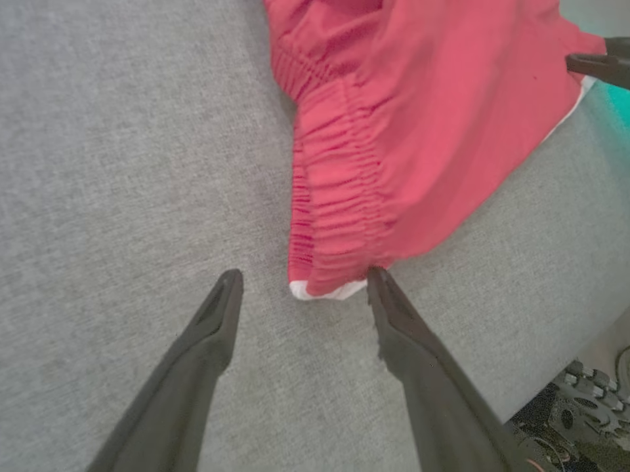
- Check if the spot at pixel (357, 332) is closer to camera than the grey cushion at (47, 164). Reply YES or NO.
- NO
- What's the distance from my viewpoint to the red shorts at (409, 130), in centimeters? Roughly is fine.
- 11 centimeters
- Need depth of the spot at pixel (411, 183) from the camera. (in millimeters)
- 105 millimeters
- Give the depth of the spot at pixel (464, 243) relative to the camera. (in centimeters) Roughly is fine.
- 17 centimeters
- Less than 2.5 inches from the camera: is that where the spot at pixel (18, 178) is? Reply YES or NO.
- NO
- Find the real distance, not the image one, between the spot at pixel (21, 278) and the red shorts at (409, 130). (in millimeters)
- 135 millimeters
